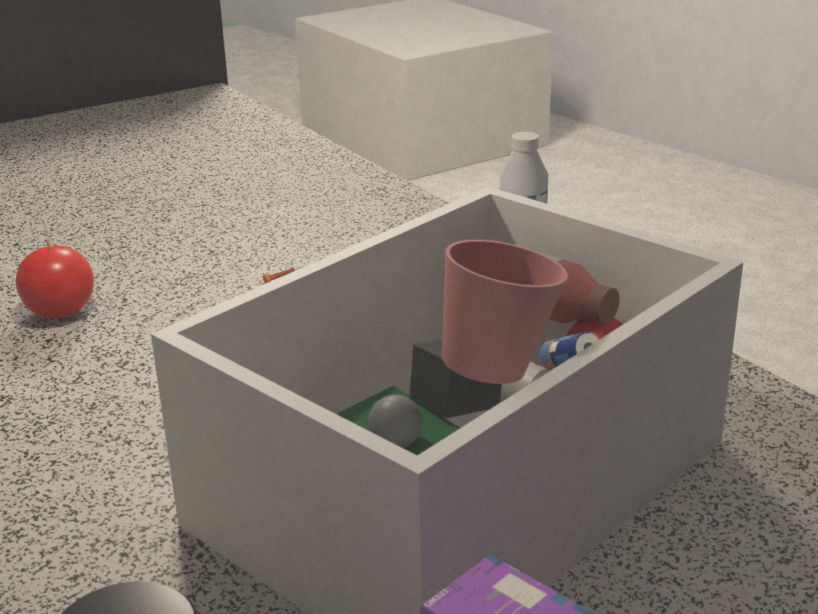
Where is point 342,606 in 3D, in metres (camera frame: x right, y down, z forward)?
(-0.045, 0.200, 0.757)

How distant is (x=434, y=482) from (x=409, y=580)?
0.072 metres

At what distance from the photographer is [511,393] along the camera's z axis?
2.988 ft

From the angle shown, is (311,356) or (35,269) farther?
(35,269)

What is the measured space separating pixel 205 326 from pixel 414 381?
171mm

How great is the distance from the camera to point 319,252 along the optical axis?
1.344 meters

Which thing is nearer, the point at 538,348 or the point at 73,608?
the point at 73,608

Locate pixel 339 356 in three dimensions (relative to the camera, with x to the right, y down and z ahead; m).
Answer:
(-0.058, 0.042, 0.948)

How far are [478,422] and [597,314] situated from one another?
0.258m

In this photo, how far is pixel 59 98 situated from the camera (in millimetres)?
1864

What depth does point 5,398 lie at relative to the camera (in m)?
1.061

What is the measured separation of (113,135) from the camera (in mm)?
1758

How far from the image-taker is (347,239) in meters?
1.376

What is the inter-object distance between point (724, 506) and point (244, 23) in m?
5.053

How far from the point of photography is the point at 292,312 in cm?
89.0

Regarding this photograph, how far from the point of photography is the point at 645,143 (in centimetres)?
387.3

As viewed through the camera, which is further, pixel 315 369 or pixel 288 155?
pixel 288 155
